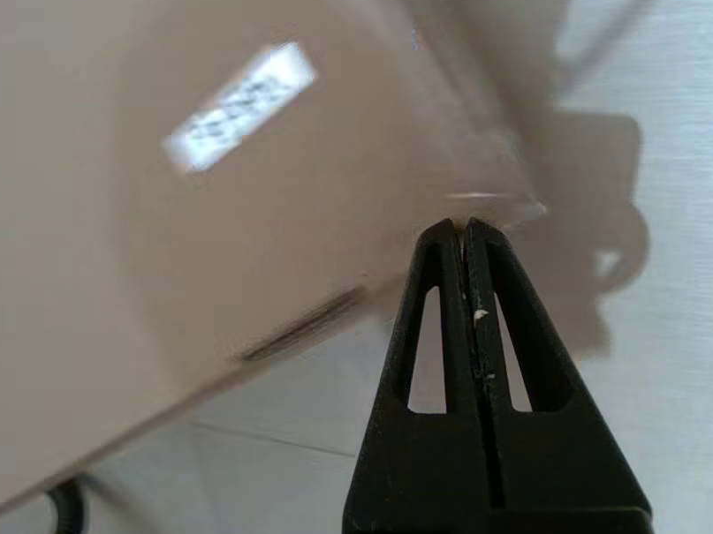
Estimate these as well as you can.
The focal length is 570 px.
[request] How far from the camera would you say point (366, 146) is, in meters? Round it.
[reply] 0.20 meters
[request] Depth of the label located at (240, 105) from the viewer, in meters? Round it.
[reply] 0.22 meters
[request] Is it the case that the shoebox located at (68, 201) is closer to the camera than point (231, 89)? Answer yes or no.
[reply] No
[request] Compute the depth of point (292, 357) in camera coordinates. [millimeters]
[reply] 273 millimeters
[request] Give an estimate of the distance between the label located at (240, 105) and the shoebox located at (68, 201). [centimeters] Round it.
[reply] 12 centimeters
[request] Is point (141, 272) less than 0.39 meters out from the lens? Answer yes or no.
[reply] Yes
